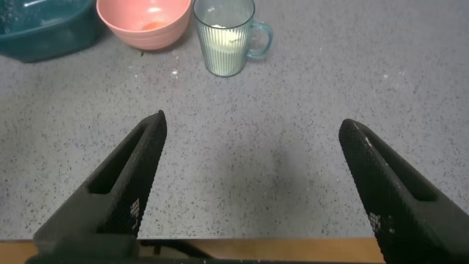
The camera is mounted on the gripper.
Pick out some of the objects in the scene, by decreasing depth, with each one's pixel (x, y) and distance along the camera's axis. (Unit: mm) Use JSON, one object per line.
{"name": "pink bowl", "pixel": [141, 24], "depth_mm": 440}
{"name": "teal plastic container", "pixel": [31, 31], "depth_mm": 329}
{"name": "clear glass mug", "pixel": [224, 28], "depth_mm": 302}

